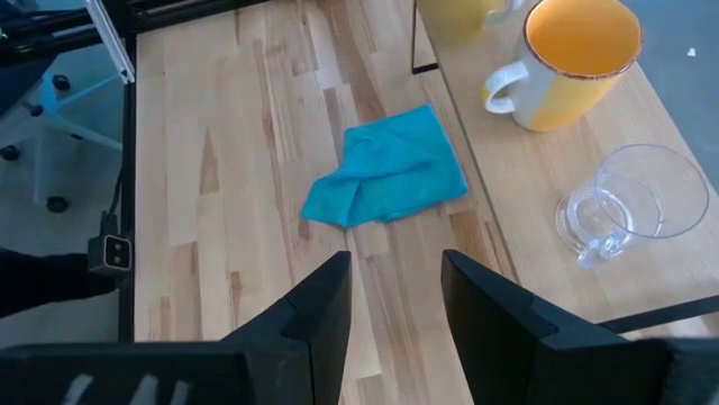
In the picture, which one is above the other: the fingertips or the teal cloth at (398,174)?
In the picture, the teal cloth at (398,174) is above the fingertips.
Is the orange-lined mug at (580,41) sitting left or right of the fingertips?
Confirmed: right.
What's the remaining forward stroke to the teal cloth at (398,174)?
39.8cm or so.
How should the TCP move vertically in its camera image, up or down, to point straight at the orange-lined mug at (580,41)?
In the picture, up.
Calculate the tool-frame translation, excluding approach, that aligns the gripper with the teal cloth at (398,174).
You'd move 3.3cm right and 8.7cm down.
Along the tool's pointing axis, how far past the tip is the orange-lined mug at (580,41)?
Around 24.5cm to go.
